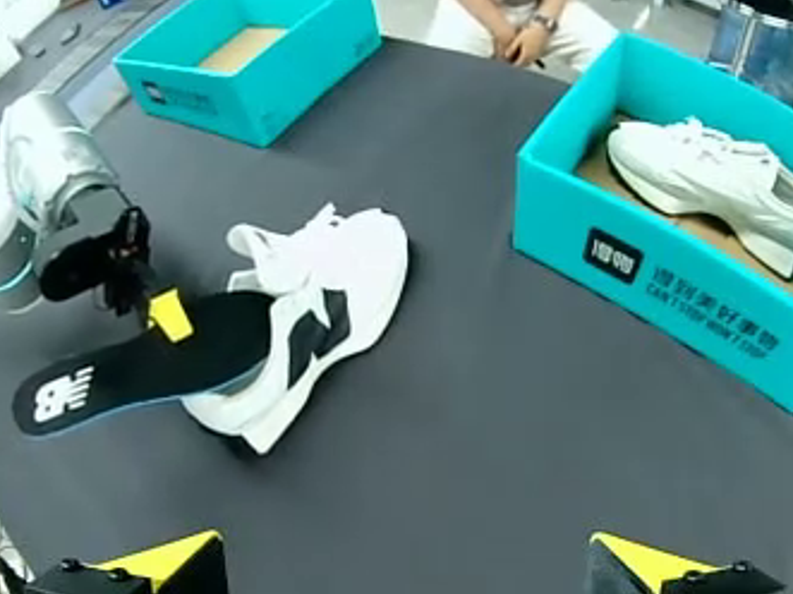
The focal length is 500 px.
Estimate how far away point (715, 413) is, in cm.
43.4
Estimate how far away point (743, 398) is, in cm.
43.3
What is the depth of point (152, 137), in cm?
74.6
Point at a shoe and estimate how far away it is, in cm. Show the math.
Position in the image: (336, 274)
Edges: (262, 454), (331, 207)
Apparent size = √((331 - 262)² + (454 - 207)²) = 256 px
Physical size ≈ 25.7 cm
Depth = focal length · physical size / apparent size = 500 · 25.7 / 256 = 50.2 cm
